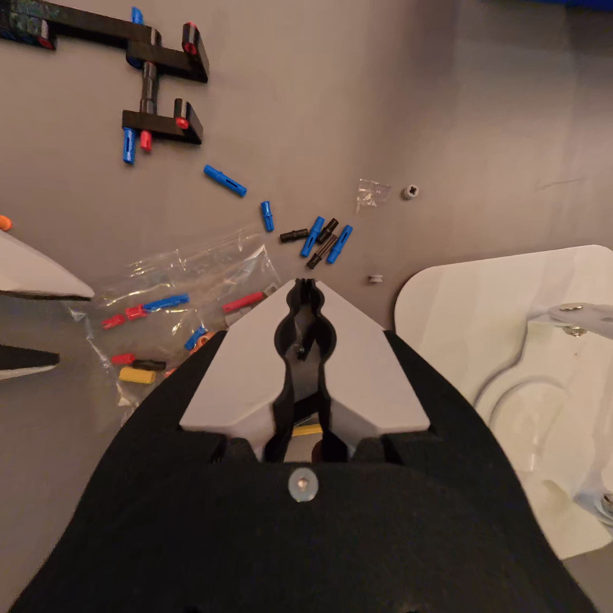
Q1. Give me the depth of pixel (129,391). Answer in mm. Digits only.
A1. 148

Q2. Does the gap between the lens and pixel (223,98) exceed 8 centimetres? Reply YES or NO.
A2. YES

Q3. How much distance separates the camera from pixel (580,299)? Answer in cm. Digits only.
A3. 17.4

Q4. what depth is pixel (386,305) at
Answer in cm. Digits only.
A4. 16.4

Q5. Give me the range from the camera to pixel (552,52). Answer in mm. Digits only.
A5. 161

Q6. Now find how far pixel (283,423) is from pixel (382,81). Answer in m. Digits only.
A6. 0.189

